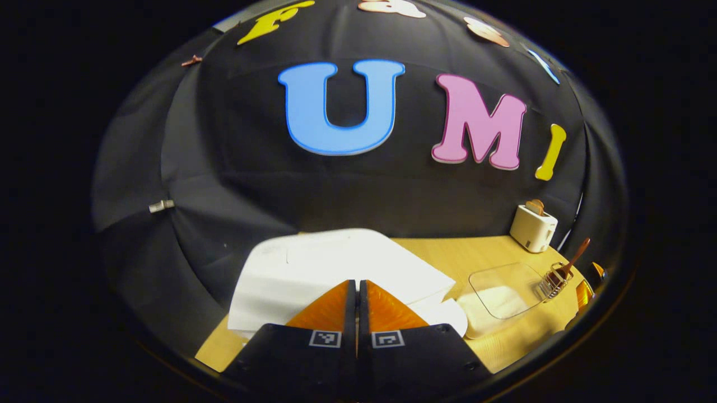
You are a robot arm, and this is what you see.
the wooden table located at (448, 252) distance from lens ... 55.9 cm
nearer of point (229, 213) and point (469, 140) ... point (469, 140)
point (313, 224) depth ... 60.5 cm
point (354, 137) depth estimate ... 42.0 cm
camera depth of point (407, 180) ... 49.6 cm
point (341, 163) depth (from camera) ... 47.0 cm
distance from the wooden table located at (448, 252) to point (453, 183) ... 27.2 cm
